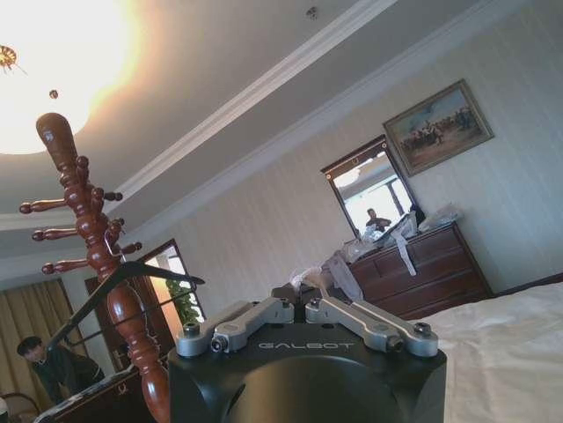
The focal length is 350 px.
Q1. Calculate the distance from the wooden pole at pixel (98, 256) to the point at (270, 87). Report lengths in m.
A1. 2.37 m

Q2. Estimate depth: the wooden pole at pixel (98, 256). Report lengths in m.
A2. 0.92 m

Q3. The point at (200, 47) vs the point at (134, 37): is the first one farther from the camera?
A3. yes

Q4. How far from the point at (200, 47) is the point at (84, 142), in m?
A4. 1.24 m

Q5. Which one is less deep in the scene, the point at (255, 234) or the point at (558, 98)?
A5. the point at (558, 98)

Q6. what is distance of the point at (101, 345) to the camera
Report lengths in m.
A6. 4.60 m

